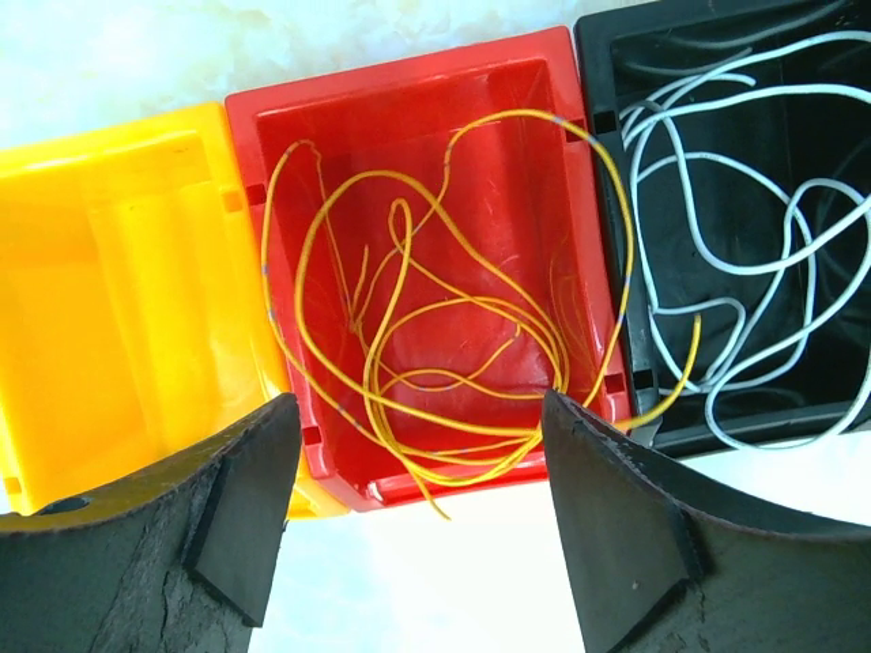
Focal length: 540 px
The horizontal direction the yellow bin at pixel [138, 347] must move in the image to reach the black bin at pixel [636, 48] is right.
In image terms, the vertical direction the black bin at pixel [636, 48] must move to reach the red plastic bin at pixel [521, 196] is down.
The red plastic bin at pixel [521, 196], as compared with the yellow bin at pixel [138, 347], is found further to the right in the image.
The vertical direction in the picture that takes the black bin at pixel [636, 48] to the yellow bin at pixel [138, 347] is down.
